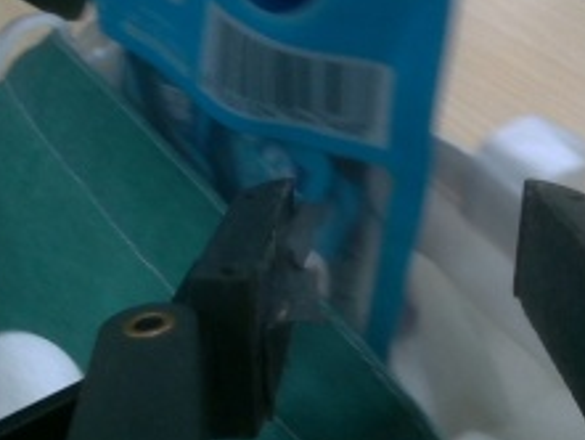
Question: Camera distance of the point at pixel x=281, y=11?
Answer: Approximately 136 mm

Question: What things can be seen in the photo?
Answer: Blue package, green item, white items, gripper jaws

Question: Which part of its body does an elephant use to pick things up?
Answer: Its trunk

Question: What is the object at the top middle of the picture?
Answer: It is a blue package with a barcode and a clear section.

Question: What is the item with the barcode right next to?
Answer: It is next to a green item with a pale line across it.

